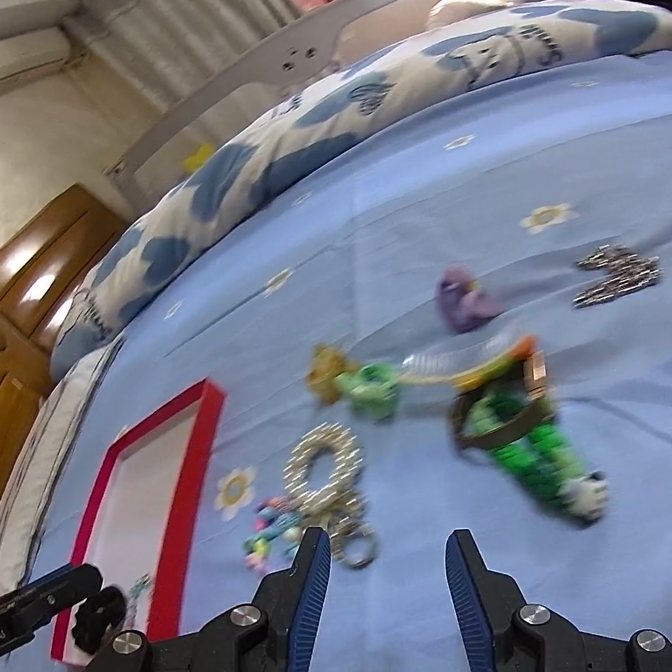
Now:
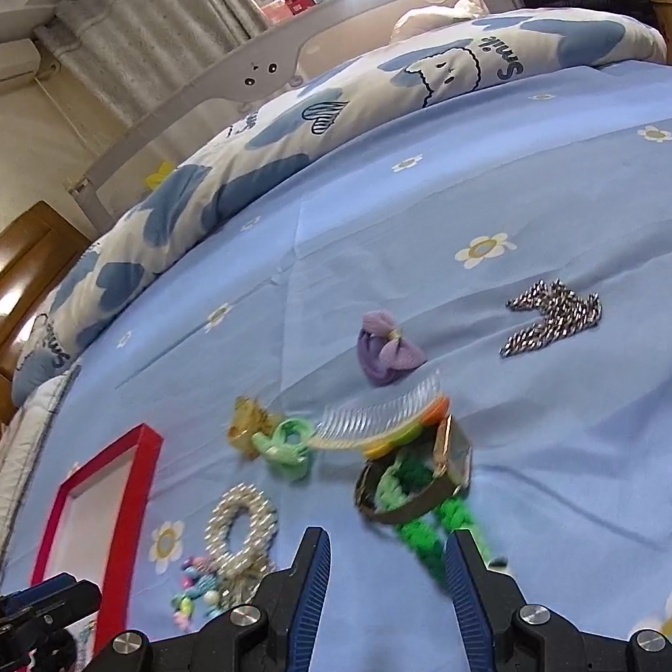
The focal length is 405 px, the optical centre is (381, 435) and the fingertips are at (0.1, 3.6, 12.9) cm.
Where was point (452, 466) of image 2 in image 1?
[545, 393]
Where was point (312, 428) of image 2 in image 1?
[395, 371]
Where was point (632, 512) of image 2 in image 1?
out of view
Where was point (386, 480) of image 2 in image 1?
[479, 410]
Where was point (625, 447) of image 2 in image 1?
out of view
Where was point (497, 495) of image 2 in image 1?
[584, 422]
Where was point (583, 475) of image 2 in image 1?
[660, 405]
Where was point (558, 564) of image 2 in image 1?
[646, 478]
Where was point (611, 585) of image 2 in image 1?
out of view
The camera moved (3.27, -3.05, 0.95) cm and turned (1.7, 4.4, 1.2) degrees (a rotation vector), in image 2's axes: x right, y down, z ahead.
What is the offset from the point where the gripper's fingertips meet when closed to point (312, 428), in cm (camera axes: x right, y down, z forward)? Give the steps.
Match in image 1: (395, 371)
Lens distortion: small
Corrected for the turn = (395, 371) rotated by (-1.7, -4.4, -1.2) degrees = (363, 383)
Disparity in x = 363 − 312 = 51 px
Pixels from centre = 363 − 381 = -18 px
Depth = (focal length × move right − pixels from centre × move ahead) / disparity = (405 × 3.27 − (-18) × 0.95) / 51 = (1324.35 − (-17.1)) / 51 = 1341.45 / 51 = 26.3 cm
Right of the camera = (x − centre x) × depth / focal length = (312 − 381) × 26.3 / 405 = -4.5 cm
Down from the camera = (y − centre y) × depth / focal length = (428 − 435) × 26.3 / 405 = -0.5 cm
From the fingertips = (right, down, depth) − fingertips = (-4.5, -0.5, 26.3) − (0.1, 3.6, 12.9) = (-4.6, -4.1, 13.4) cm
Between the fingers? no
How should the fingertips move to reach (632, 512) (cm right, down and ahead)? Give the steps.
Match in image 1: out of view, so can't triangulate
Depth ≈ 14.1 cm
Right of the camera ≈ 10.3 cm
Down from the camera ≈ 3.2 cm
From the fingertips = (right, down, depth) − fingertips = (10.3, 3.2, 14.1) − (0.1, 3.6, 12.9) = (10.2, -0.4, 1.2) cm
Between the fingers? no
